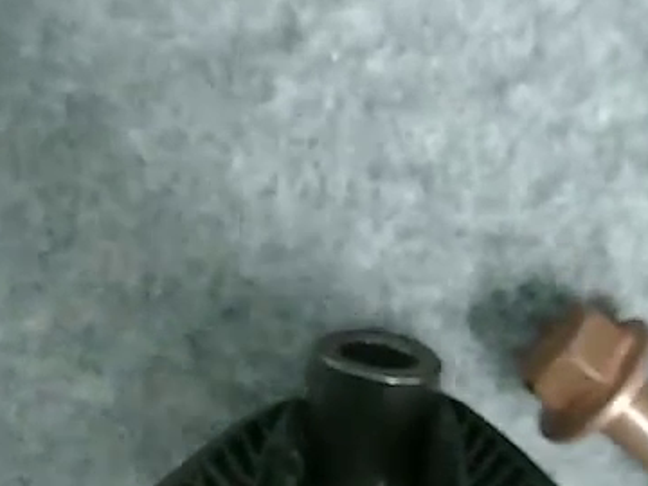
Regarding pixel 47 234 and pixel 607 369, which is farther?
pixel 47 234

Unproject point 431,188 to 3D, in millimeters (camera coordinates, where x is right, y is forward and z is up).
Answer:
(15, 113, 8)

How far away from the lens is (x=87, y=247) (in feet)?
0.424

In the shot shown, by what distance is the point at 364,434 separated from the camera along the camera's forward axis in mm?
108

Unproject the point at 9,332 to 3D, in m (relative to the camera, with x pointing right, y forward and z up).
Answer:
(-0.050, 0.136, -0.014)

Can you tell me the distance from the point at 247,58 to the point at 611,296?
6.1 centimetres

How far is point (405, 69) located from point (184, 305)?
0.049m

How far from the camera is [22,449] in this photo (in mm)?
140

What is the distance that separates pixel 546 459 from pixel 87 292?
7.5cm

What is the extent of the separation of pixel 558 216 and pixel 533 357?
20mm

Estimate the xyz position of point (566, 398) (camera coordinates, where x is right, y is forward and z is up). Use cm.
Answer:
(3.1, 10.2, -2.0)

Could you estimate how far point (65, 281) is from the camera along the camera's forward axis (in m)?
0.132

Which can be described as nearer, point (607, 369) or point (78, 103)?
point (607, 369)

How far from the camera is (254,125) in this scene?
0.118 meters

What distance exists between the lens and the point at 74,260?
5.13 inches

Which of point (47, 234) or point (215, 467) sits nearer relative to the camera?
point (215, 467)

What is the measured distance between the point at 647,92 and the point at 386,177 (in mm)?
37

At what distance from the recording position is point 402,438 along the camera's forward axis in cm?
10.9

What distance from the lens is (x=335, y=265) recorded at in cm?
11.9

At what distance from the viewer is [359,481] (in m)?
0.110
